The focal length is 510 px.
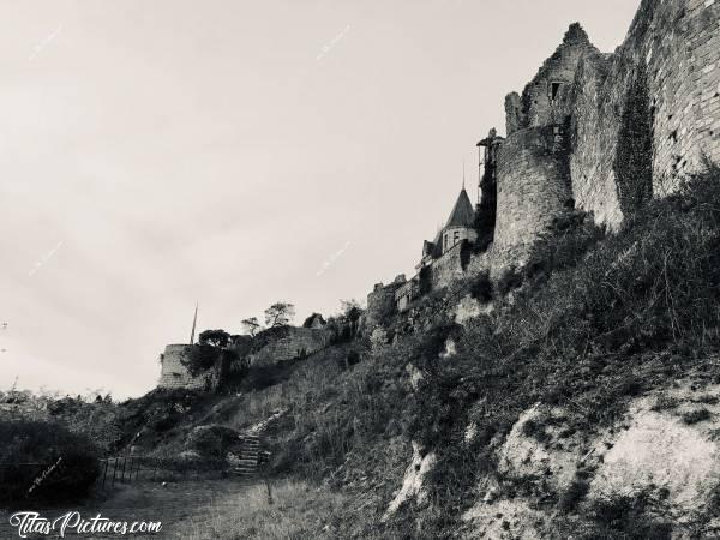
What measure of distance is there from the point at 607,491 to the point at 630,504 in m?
0.25

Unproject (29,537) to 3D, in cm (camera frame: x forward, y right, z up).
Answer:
(729, -470, -379)

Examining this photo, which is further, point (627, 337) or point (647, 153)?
point (647, 153)

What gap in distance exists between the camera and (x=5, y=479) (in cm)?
910

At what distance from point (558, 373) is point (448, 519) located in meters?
1.88

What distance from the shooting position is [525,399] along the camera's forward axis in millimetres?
5418

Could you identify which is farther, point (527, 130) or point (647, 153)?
point (527, 130)

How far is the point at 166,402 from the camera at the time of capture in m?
35.9

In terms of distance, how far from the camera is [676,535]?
10.1 feet

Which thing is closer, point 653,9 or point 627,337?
point 627,337

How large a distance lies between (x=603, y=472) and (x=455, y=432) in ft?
7.24

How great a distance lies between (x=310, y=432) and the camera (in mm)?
16016

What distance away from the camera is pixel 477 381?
6.54m

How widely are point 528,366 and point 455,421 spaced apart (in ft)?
3.59

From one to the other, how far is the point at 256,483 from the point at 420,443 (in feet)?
28.1

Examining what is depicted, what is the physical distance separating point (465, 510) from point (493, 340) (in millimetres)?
3451

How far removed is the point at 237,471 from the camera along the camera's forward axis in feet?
50.7

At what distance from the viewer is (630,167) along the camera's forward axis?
35.4 ft

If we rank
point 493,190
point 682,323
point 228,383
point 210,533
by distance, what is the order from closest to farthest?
point 682,323 < point 210,533 < point 493,190 < point 228,383

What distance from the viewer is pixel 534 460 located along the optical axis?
457 centimetres

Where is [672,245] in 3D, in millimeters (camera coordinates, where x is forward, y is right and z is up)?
(5609, 3415, 269)

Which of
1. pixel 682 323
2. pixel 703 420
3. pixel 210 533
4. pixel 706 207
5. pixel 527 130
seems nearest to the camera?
pixel 703 420

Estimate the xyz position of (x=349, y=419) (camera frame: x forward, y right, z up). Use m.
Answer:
(14.33, -0.28, -4.17)
